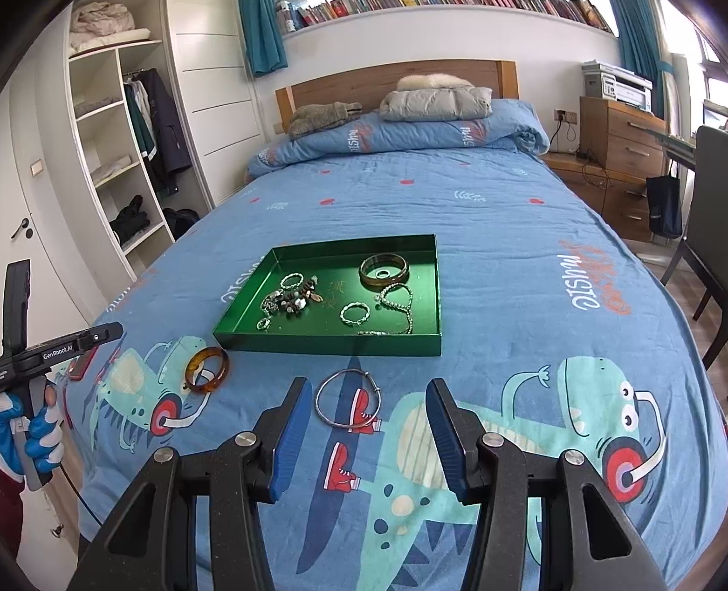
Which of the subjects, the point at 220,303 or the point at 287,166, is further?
the point at 287,166

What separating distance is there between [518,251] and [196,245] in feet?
2.81

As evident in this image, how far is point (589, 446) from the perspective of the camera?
7.09 inches

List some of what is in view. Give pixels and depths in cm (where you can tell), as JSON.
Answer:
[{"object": "amber bangle", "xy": [206, 370]}, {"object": "thin silver bangle", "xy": [348, 405]}, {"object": "wardrobe", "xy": [120, 146]}, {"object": "green tray", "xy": [330, 343], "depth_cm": 32.3}]

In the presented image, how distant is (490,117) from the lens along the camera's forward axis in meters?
1.08

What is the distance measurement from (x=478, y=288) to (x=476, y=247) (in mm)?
116

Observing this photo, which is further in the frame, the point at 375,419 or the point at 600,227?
the point at 600,227

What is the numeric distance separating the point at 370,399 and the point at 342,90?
191.3cm

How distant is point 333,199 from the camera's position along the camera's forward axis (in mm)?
798

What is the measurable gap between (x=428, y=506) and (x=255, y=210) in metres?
0.93

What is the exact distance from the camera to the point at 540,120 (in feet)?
4.37

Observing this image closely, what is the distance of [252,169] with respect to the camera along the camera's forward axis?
4.736 feet

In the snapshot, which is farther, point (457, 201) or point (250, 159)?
point (250, 159)

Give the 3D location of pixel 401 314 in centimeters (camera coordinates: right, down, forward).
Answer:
(4.9, 2.4, 36.7)

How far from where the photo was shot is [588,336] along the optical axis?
0.898 feet

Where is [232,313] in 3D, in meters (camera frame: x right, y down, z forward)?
(-0.199, 0.025, 0.402)

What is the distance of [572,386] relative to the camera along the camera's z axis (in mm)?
233

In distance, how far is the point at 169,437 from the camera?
278 mm
